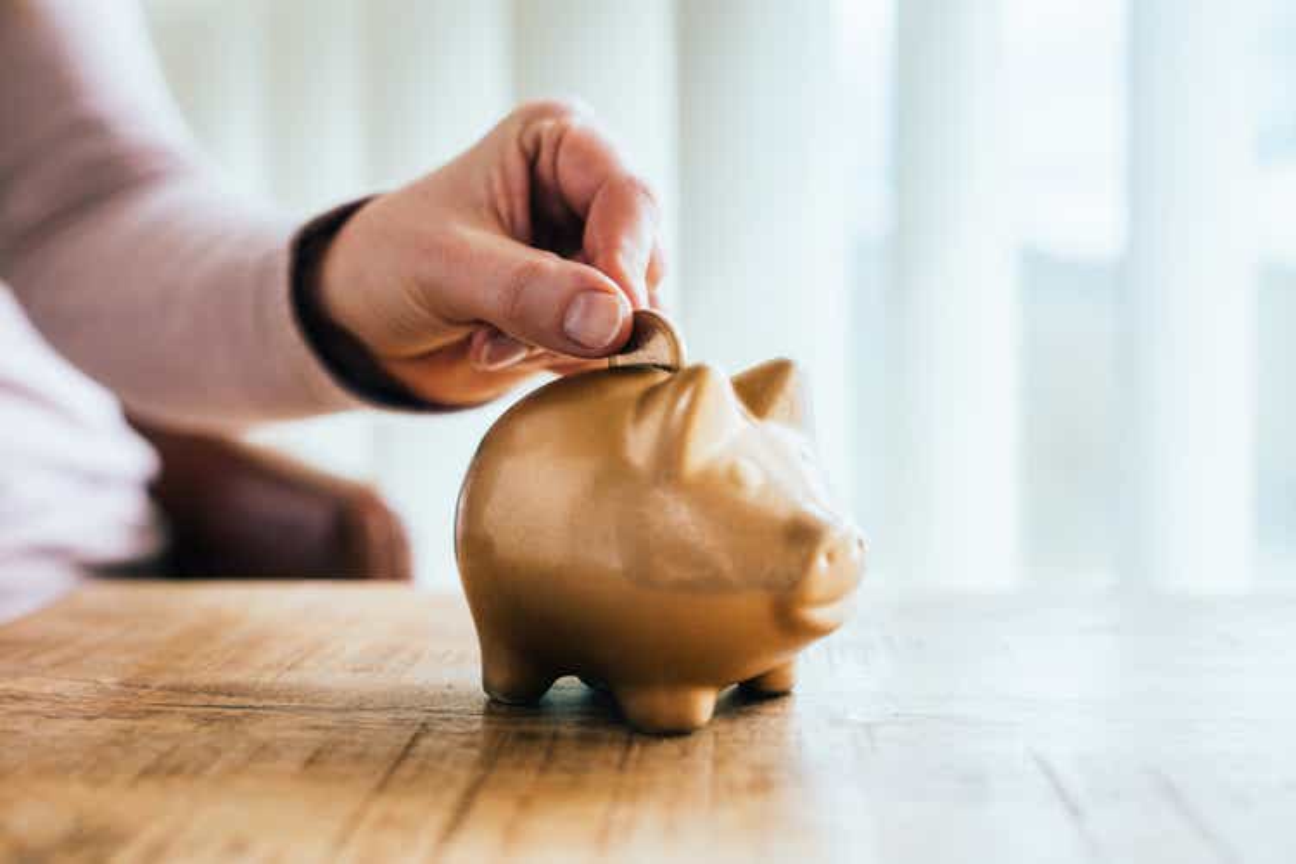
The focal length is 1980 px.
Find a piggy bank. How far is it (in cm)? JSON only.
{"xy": [654, 540], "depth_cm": 55.2}
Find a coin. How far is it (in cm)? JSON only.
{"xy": [652, 344], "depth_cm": 60.4}
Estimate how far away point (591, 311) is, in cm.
60.0
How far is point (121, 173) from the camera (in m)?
0.861
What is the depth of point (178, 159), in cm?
86.5
